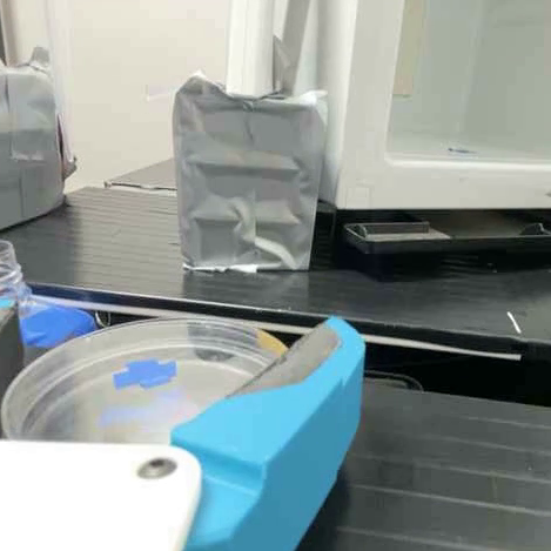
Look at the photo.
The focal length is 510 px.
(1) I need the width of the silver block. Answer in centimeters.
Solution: 9.2 cm
